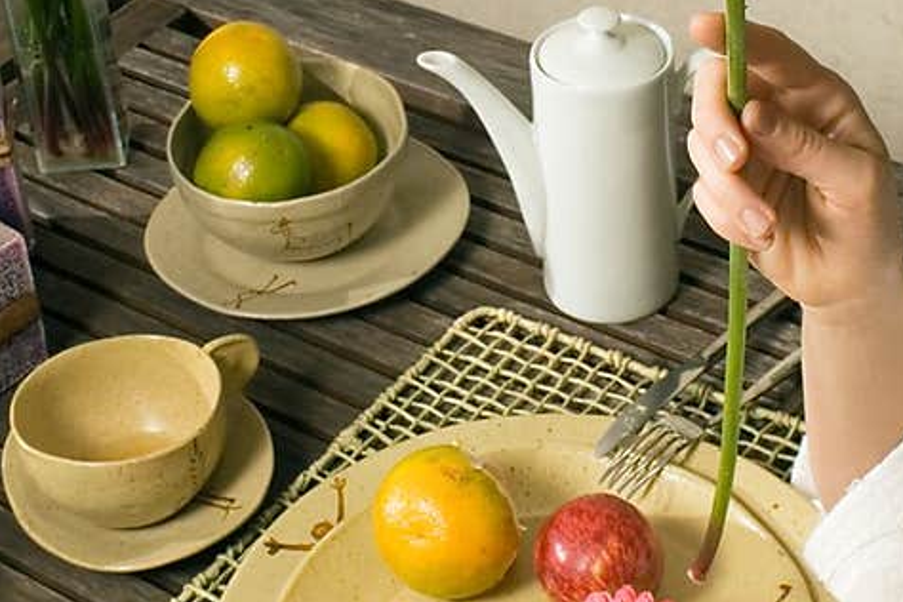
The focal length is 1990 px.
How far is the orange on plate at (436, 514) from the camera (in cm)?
111.9
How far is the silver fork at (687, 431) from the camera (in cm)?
120.4
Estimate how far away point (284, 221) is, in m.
1.388
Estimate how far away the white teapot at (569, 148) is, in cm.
131.3
